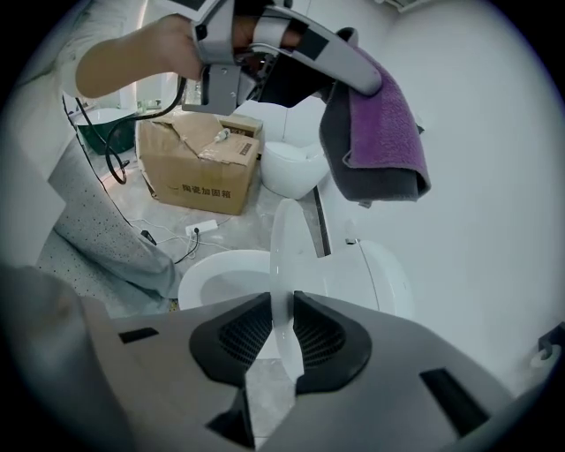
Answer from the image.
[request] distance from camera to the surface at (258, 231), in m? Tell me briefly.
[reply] Roughly 1.031 metres from the viewpoint.
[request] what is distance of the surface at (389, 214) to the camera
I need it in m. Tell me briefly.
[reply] Roughly 0.594 metres from the viewpoint.
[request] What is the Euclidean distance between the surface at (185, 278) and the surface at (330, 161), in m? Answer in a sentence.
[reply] It comes to 0.464 metres.
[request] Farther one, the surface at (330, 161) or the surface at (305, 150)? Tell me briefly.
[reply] The surface at (305, 150), I'd say.
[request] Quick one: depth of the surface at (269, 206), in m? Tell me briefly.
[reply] 1.246 metres or so.
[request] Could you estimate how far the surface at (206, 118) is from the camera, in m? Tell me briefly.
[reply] Estimated at 0.754 metres.
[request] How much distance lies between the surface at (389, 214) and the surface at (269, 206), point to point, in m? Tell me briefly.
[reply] Around 0.959 metres.
